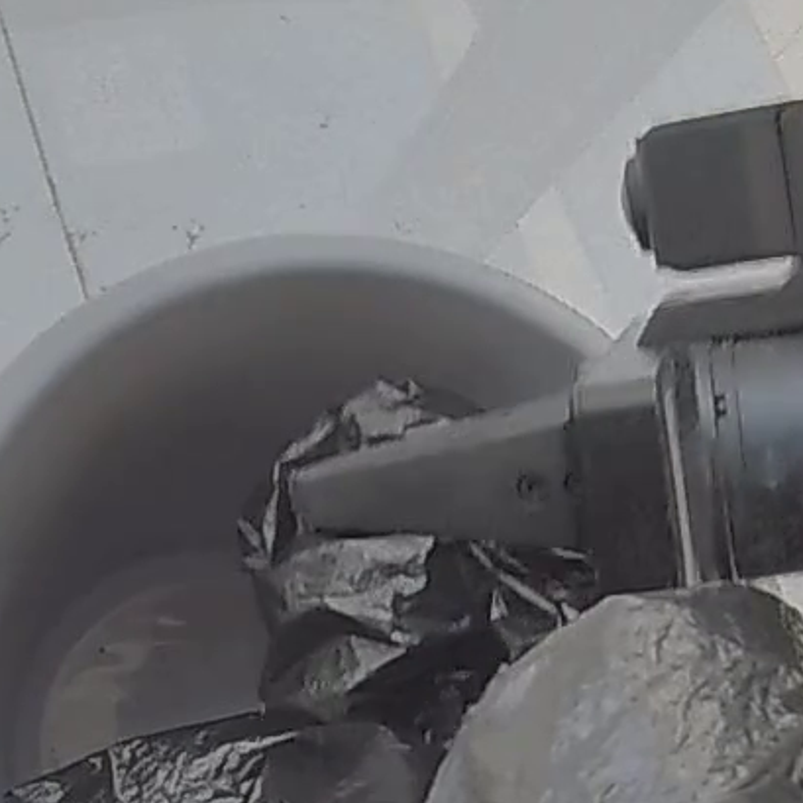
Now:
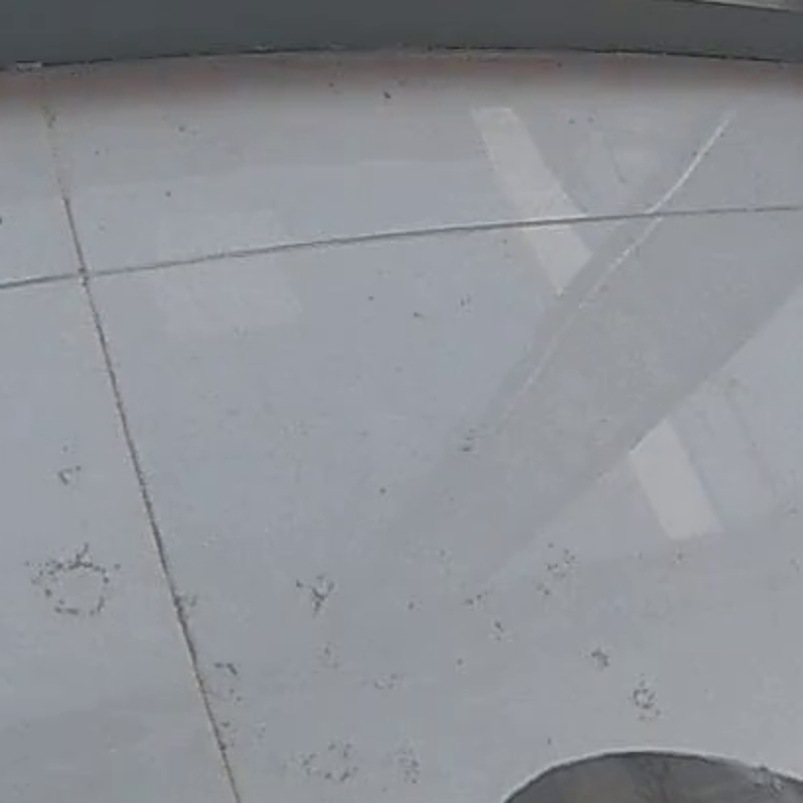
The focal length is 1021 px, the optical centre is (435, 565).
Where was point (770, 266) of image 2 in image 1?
out of view
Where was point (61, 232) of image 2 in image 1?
out of view
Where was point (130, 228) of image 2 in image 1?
out of view
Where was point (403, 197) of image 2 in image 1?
out of view
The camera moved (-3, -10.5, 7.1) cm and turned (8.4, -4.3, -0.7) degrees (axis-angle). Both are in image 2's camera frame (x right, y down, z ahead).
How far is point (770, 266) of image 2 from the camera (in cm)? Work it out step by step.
Match in image 1: out of view, so can't triangulate
Estimated depth ≈ 63.1 cm
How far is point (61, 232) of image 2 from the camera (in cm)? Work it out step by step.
Match in image 1: out of view, so can't triangulate
Estimated depth ≈ 47.0 cm
